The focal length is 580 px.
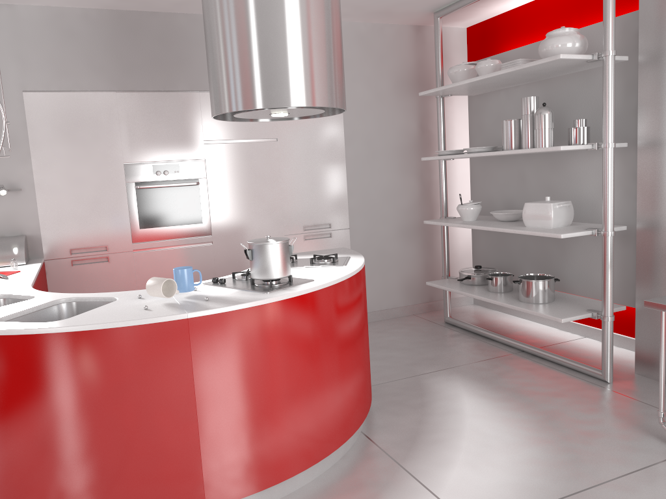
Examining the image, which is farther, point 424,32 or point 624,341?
point 424,32

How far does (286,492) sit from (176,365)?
80 centimetres

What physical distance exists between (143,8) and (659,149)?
352cm

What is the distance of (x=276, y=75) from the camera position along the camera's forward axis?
245 centimetres

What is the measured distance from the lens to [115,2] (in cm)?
395

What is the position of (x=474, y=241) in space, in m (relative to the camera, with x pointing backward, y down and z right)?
(-5.06, -0.07, 1.24)

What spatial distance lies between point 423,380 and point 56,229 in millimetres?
2762

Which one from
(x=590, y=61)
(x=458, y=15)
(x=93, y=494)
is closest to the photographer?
(x=93, y=494)

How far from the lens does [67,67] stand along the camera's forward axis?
4.02 m

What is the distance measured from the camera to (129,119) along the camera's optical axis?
13.8ft

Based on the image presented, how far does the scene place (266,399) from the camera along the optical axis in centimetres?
233

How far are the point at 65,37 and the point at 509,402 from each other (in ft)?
12.4

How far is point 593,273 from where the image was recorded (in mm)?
3910

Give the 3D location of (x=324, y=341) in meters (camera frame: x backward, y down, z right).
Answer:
(-2.55, 0.41, -0.04)

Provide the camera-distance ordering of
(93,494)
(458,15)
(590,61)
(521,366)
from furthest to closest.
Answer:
(458,15) > (521,366) > (590,61) > (93,494)

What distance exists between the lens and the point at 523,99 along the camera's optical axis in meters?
3.68

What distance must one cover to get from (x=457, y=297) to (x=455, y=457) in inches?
116

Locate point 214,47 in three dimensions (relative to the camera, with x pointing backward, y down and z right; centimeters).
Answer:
(-255, -89, -52)

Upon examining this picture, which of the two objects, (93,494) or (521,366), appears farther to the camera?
(521,366)

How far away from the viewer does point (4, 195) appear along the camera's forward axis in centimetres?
395

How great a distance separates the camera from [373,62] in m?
4.96

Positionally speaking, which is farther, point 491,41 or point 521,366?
point 491,41

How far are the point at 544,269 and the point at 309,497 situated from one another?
105 inches
